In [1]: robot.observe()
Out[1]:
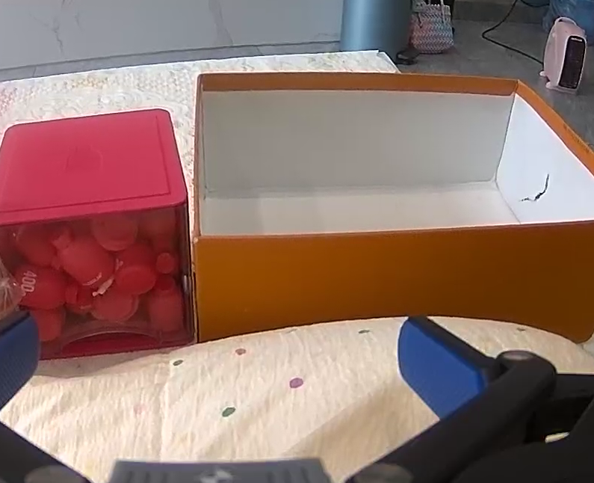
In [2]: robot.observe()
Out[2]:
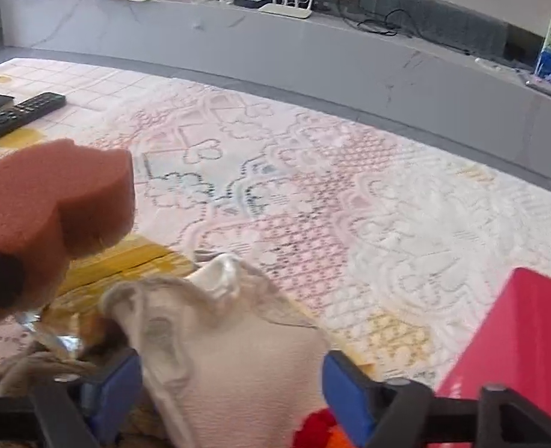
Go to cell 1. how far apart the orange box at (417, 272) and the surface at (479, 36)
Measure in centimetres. about 215.9 centimeters
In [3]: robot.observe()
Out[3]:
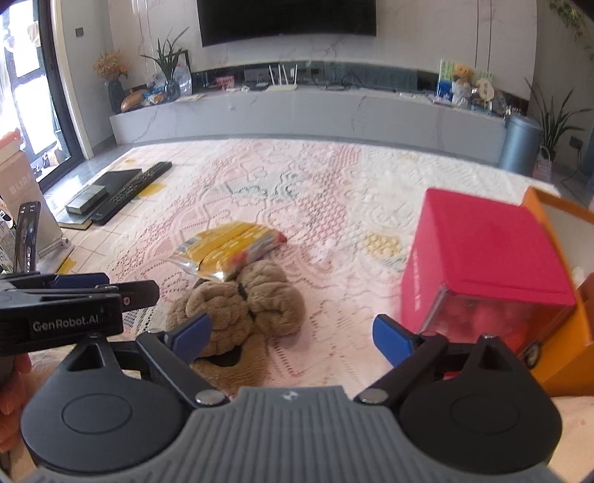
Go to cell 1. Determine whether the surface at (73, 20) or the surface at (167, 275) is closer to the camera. the surface at (167, 275)
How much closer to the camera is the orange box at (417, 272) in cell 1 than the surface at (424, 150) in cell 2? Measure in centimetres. 21.7 centimeters
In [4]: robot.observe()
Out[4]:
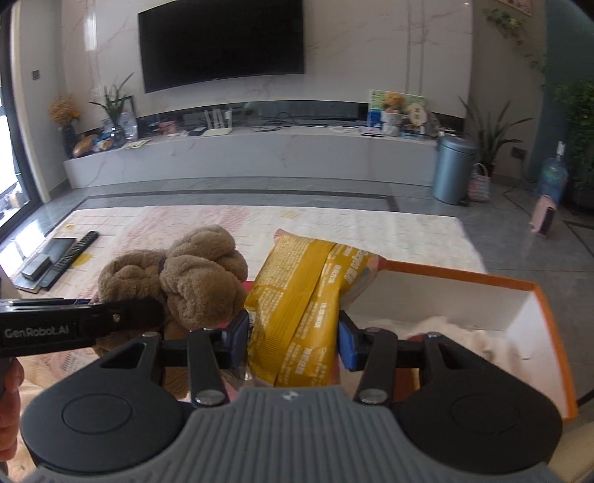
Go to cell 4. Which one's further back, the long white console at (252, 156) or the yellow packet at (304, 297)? the long white console
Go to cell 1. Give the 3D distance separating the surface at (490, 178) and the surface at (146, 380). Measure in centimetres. about 41.3 centimeters
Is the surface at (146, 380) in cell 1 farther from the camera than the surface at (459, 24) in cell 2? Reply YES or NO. NO
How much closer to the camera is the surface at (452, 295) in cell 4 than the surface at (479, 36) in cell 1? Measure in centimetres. 182.3 centimeters
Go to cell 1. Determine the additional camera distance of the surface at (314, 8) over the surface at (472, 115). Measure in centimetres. about 137.0 centimeters
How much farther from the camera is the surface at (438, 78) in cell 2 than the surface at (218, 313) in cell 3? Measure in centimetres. 129.4 centimeters
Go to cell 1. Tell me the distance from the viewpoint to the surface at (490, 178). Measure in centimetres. about 53.4 centimeters
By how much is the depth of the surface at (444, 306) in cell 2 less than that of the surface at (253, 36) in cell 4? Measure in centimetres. 105.4 centimeters
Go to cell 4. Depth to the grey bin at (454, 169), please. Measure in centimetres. about 140.5 centimeters
